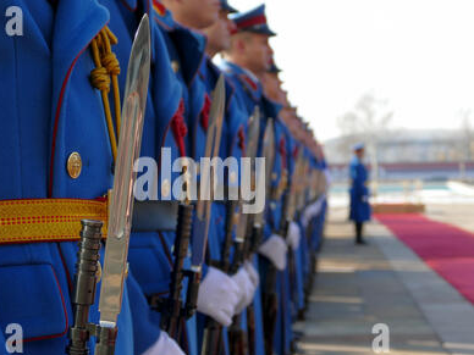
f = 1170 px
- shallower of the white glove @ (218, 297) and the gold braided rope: gold braided rope
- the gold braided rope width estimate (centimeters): 2.6
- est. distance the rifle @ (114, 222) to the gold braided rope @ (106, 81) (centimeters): 17.6
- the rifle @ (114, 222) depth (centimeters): 101.2
